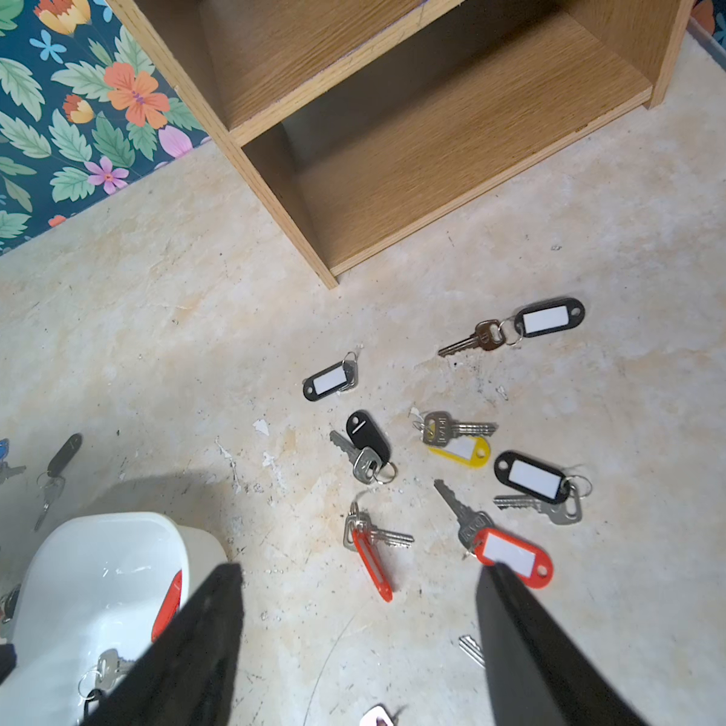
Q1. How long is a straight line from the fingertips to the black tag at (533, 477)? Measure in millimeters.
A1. 217 millimeters.

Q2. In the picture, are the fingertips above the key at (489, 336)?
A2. No.

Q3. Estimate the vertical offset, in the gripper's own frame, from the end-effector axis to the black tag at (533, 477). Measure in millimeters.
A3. Down: 102 millimeters.

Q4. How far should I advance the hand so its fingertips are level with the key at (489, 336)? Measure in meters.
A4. 0.231 meters.

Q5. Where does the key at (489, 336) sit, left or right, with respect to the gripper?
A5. Right.

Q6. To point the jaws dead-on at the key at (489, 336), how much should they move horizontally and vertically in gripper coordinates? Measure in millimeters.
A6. Right: 109 millimeters, down: 43 millimeters.

